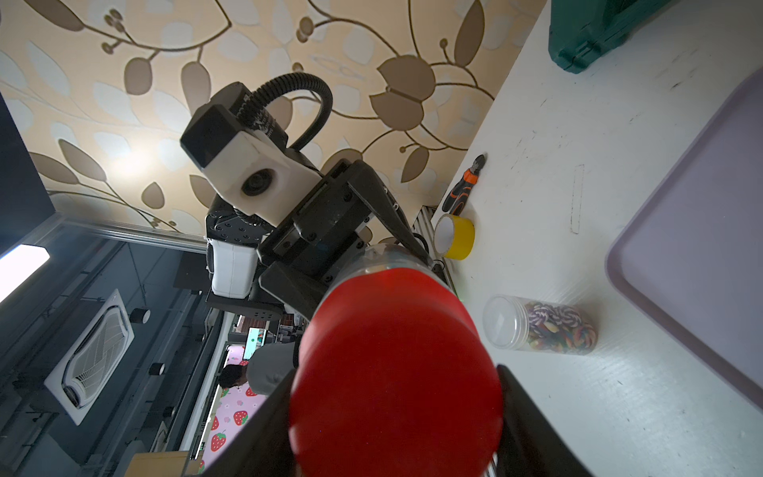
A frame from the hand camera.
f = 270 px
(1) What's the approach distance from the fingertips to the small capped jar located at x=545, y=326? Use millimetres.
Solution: 151 millimetres
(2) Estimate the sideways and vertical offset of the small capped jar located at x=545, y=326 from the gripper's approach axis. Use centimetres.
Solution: right 16.4 centimetres; down 12.1 centimetres
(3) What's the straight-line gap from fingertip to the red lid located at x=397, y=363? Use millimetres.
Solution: 30 millimetres
